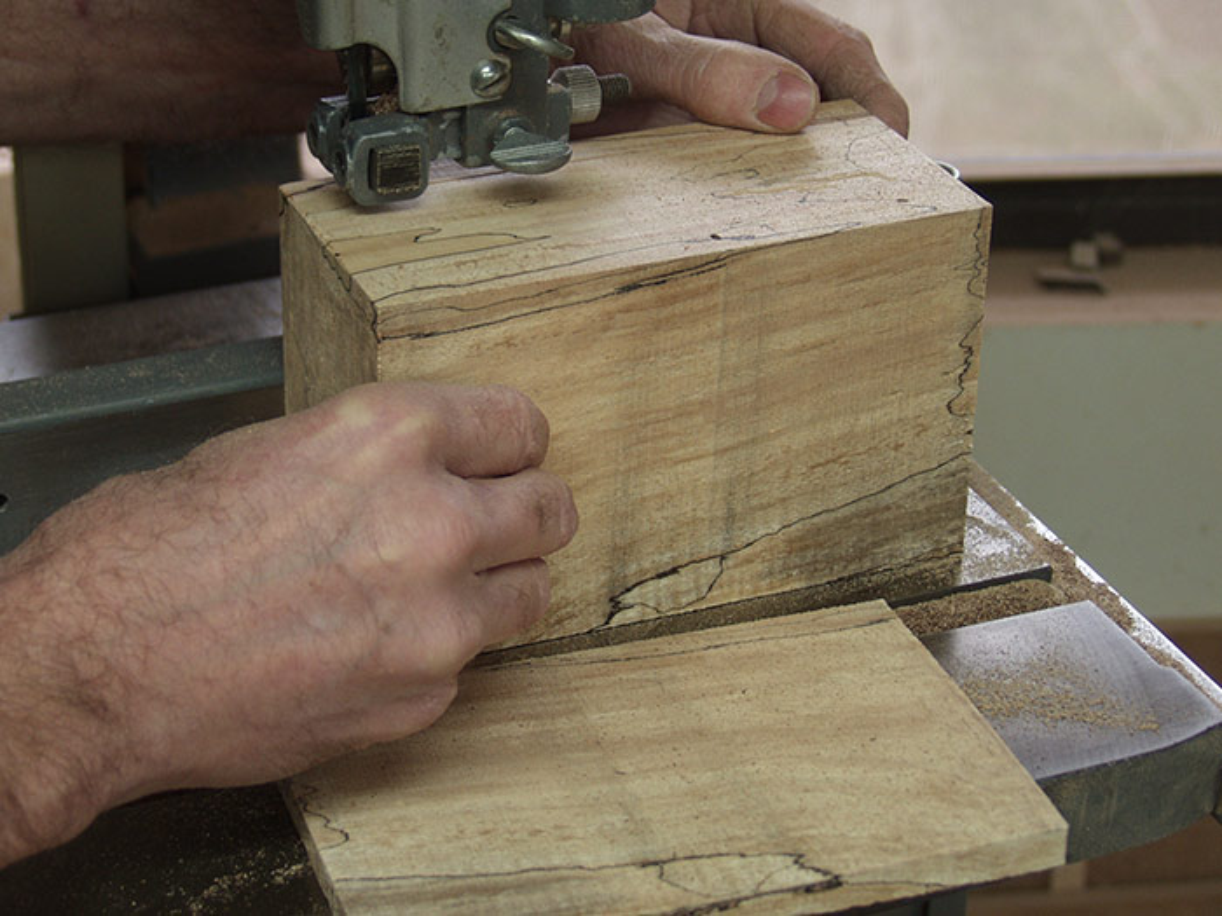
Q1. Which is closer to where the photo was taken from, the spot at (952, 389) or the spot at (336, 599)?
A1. The spot at (336, 599) is closer to the camera.

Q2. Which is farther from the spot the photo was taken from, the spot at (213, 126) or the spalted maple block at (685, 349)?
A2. Looks like the spot at (213, 126).

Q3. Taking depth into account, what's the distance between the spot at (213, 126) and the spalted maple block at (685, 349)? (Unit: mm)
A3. 342 mm or so.

